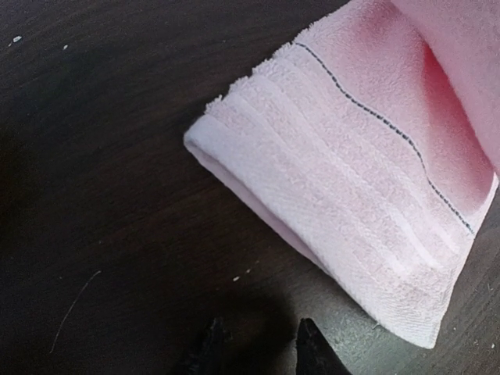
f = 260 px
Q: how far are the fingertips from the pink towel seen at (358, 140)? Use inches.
~3.6 in
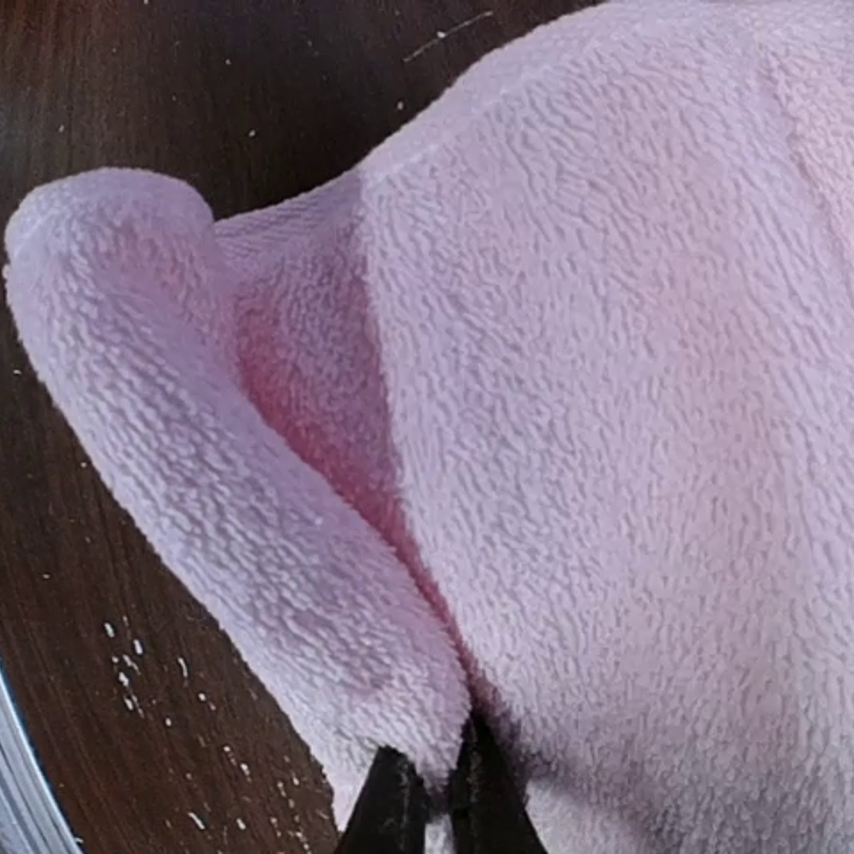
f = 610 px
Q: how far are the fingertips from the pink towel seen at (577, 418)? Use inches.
~2.3 in
